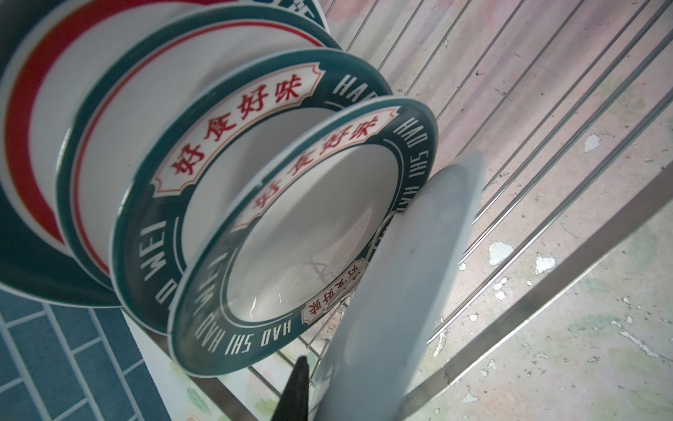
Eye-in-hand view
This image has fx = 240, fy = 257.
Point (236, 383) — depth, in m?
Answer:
0.316m
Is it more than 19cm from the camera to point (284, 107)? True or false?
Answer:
false
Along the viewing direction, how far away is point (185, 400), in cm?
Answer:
34.6cm
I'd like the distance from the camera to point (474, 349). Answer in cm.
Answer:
22.7cm
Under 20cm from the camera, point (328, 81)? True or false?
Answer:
true
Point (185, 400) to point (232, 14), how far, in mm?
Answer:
437mm
